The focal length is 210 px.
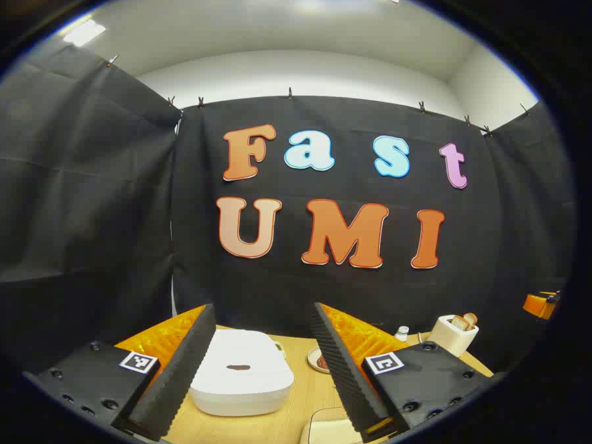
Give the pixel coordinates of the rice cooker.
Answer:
(242, 372)

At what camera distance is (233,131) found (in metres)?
0.995

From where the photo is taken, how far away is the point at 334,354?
0.089 meters

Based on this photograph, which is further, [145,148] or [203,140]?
[203,140]

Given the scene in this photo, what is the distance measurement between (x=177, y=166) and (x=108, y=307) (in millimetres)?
917

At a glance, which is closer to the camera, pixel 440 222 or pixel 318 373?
pixel 318 373

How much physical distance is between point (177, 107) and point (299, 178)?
1.022 metres

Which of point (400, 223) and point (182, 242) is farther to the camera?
point (182, 242)

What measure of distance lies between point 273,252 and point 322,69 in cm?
131.6

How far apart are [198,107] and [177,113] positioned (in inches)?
5.51

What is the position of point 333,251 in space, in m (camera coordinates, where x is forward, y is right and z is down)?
(0.881, 0.162, 0.142)

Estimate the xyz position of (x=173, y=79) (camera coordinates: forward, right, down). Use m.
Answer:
(1.066, -0.897, -1.301)

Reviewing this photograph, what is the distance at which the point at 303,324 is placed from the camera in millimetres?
878

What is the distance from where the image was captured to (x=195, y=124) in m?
1.019

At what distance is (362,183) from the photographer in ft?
2.914

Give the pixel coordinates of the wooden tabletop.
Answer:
[263,429]

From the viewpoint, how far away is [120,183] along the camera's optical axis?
0.649 m

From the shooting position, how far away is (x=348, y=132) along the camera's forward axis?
0.916 m

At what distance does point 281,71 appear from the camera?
1.031m
